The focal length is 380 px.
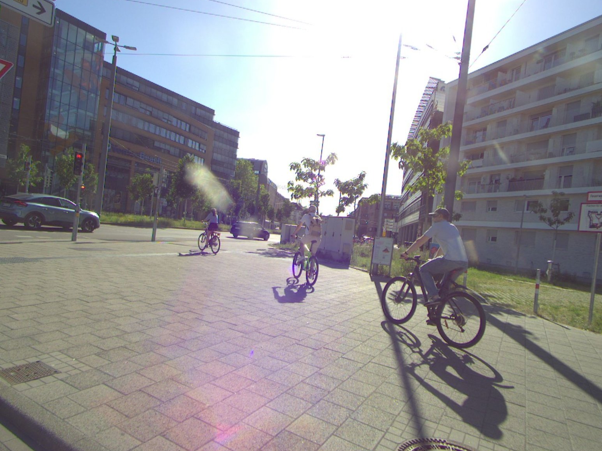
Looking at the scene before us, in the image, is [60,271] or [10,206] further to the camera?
[10,206]

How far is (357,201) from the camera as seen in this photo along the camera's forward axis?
3276cm

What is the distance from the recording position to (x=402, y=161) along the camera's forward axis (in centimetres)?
1512

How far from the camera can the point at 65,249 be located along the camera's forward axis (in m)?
11.3

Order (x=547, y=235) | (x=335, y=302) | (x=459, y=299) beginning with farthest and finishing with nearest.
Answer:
(x=547, y=235)
(x=335, y=302)
(x=459, y=299)

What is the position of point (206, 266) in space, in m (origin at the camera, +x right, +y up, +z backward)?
(-2.62, -1.09, -10.60)

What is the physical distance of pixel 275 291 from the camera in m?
7.77

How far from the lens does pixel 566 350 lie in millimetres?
5581

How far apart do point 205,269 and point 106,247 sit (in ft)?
17.4

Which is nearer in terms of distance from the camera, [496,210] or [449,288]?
[449,288]

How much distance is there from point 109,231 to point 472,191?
37.4 meters

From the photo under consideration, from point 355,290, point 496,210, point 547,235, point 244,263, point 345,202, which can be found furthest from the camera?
point 496,210

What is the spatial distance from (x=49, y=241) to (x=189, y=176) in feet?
73.8

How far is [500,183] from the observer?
40577 millimetres

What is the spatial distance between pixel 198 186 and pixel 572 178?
33.0m

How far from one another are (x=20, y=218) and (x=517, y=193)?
39.7 metres

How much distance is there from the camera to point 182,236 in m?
25.4

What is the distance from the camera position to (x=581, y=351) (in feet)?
18.4

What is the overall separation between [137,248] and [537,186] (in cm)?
3601

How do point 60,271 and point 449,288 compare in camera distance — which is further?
point 60,271

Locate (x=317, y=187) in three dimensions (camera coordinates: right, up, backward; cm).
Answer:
(103, 231, -2459)

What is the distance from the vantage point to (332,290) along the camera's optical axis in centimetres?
866

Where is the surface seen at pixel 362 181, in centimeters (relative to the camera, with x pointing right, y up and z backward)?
(509, 349, -3201)
